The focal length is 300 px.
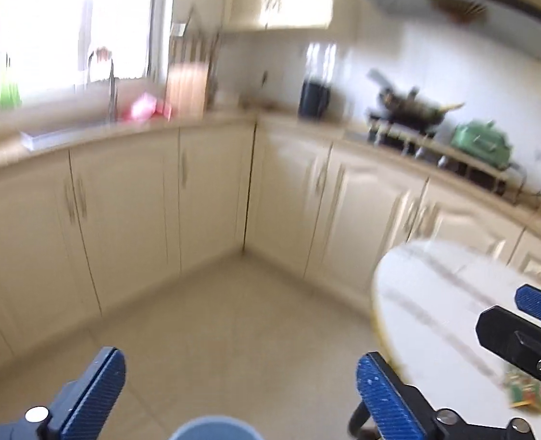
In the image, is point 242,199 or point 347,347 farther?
point 242,199

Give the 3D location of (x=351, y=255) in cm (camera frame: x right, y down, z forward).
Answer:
(37.1, 15.2, 137.4)

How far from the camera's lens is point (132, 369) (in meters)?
1.031

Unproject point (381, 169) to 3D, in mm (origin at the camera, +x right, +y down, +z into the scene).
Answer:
(444, -214, 1185)

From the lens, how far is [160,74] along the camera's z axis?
1611mm

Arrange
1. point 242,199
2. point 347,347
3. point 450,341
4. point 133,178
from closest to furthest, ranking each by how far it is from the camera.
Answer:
1. point 450,341
2. point 133,178
3. point 347,347
4. point 242,199

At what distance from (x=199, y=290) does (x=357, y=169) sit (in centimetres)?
97.3

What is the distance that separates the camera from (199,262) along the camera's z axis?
1482 mm

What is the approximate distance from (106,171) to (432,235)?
1217 mm

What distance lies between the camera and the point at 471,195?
3.163 ft

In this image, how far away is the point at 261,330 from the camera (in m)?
1.340

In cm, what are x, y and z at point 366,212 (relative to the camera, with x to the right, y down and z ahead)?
(40.6, -4.0, 127.6)

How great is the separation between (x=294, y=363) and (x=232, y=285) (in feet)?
1.923

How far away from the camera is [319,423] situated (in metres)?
0.918

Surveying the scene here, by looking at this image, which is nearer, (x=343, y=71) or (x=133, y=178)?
(x=133, y=178)

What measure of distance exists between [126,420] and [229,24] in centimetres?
219.7

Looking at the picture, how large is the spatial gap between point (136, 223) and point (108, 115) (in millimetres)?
679

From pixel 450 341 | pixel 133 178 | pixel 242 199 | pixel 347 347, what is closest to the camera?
pixel 450 341

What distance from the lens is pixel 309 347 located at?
1.272 m

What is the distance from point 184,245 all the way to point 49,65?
1.168 meters

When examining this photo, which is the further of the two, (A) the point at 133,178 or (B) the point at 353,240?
(B) the point at 353,240

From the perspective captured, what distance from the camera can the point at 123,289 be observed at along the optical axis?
116.5 centimetres

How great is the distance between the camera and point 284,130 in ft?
4.705
